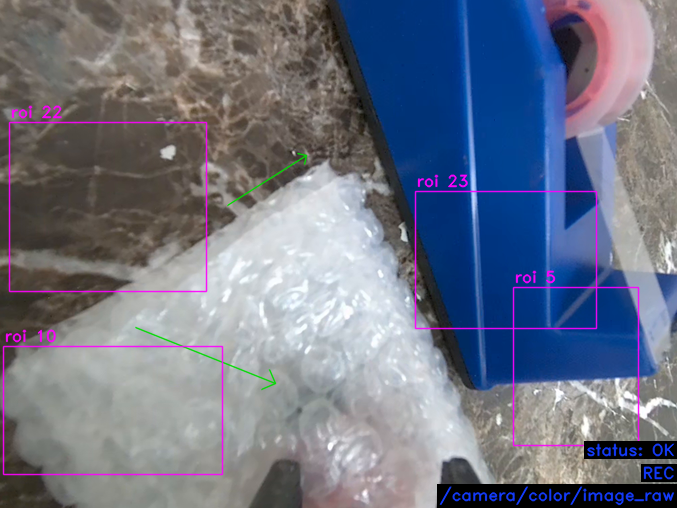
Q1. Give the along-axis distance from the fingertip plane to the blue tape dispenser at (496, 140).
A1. 6.9 centimeters.

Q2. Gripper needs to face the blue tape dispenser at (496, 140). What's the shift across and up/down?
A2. 3.8 centimeters right, then 4.9 centimeters up.

